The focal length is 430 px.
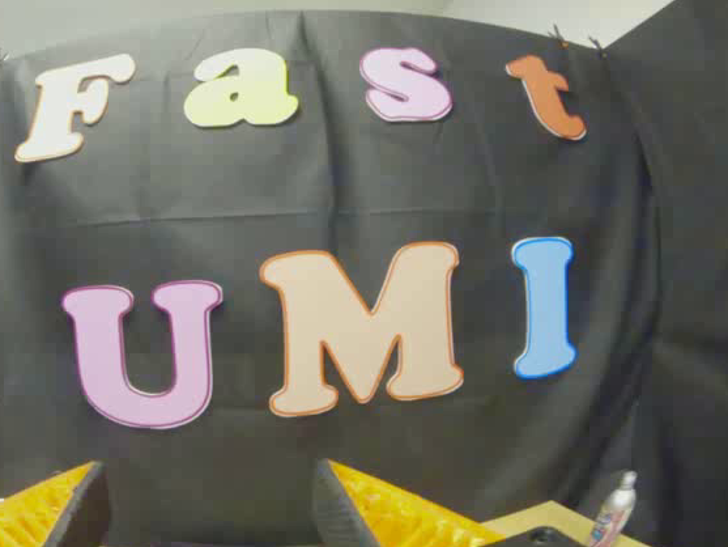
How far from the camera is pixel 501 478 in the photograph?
76.5cm

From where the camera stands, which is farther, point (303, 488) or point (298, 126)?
point (298, 126)

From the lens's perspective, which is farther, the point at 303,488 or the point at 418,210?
the point at 418,210

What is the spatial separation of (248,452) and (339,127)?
729 mm

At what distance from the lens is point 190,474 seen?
63.5 centimetres

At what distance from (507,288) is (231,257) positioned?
531 millimetres

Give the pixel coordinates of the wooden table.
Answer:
[553, 526]

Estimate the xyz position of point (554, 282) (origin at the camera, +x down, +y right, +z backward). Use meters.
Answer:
(0.013, 0.410, -0.842)

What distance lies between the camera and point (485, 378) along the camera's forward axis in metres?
0.782

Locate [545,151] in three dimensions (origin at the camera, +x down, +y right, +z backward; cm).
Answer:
(-32.3, 45.5, -91.8)

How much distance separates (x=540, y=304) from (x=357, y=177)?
0.463 metres

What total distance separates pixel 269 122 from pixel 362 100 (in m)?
0.210

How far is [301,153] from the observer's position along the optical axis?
80.1cm

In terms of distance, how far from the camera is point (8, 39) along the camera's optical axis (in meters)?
0.857

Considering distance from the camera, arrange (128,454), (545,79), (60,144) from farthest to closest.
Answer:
1. (545,79)
2. (60,144)
3. (128,454)

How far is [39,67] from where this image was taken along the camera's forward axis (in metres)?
0.755

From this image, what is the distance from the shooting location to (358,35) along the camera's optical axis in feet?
2.984

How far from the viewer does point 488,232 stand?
2.730ft
